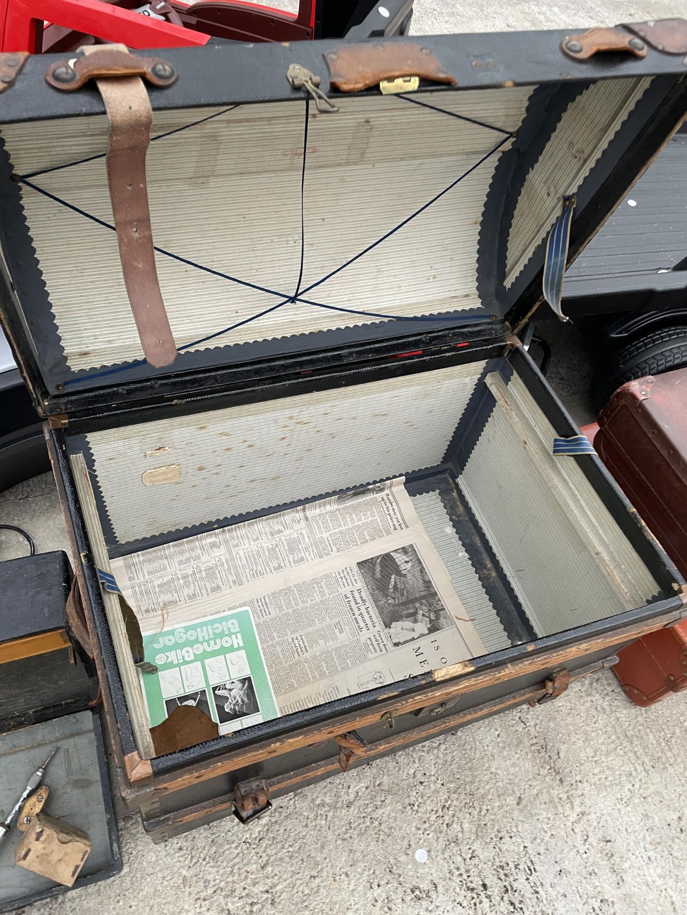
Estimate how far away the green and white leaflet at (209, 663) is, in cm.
118.4
